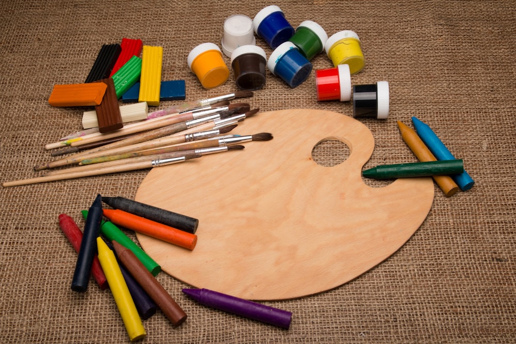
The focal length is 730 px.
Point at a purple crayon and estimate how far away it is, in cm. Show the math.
Position in the image: (241, 307)
Edges: (182, 290), (290, 321)
Size in pixels = sqrt((290 - 182)^2 + (321 - 290)^2) = 112 px
True size: about 9.0 cm
Distance from the camera = focal length * true size / size in pixels = 730 * 9.0 / 112 = 58.7 cm
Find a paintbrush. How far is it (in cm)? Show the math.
Position in the image: (147, 157)
Edges: (46, 174), (243, 146)
Size in pixels = sqrt((243 - 46)^2 + (174 - 146)^2) = 199 px
True size: about 18.1 cm
Distance from the camera = focal length * true size / size in pixels = 730 * 18.1 / 199 = 66.4 cm
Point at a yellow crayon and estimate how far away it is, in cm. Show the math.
Position in the image: (121, 292)
Edges: (98, 236), (139, 339)
Size in pixels = sqrt((139 - 98)^2 + (339 - 236)^2) = 111 px
True size: about 8.8 cm
Distance from the camera = focal length * true size / size in pixels = 730 * 8.8 / 111 = 57.9 cm
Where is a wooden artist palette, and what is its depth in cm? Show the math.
Position in the image: (284, 210)
Edges: (137, 234), (432, 193)
Size in pixels = sqrt((432 - 137)^2 + (234 - 193)^2) = 298 px
True size: about 25.9 cm
Distance from the camera = focal length * true size / size in pixels = 730 * 25.9 / 298 = 63.4 cm
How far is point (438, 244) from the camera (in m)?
0.62
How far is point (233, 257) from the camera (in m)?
0.61
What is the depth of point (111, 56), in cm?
74.2
